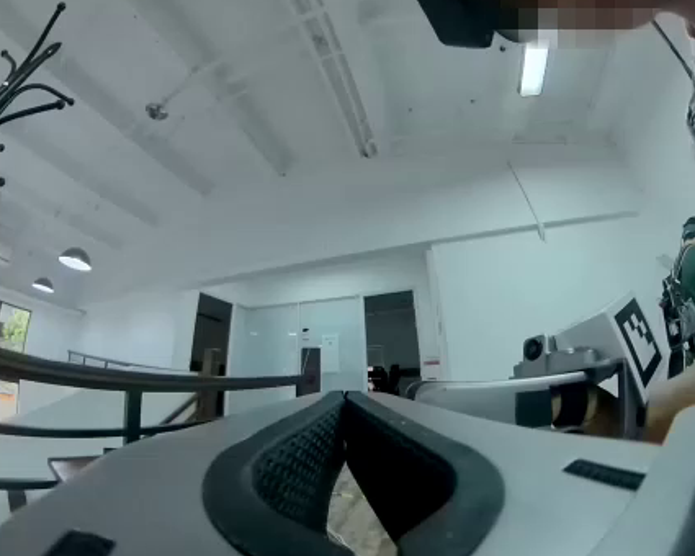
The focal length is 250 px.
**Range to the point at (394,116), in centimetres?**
~290 cm

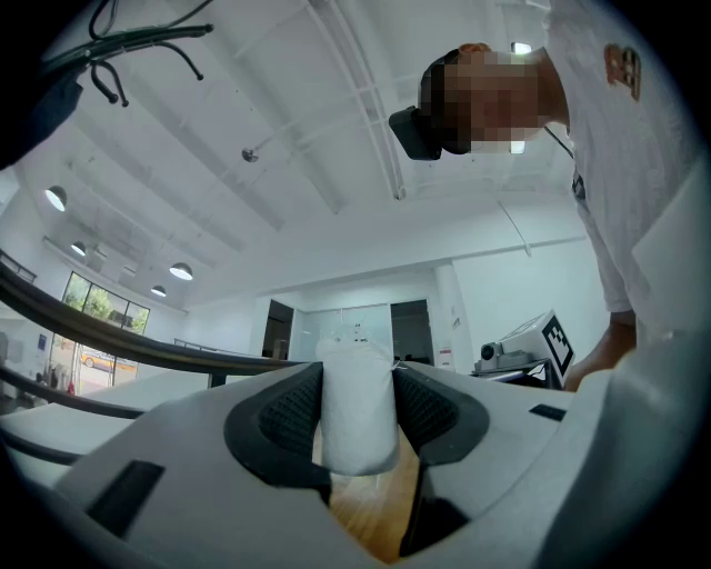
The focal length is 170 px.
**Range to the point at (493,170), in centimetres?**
~229 cm

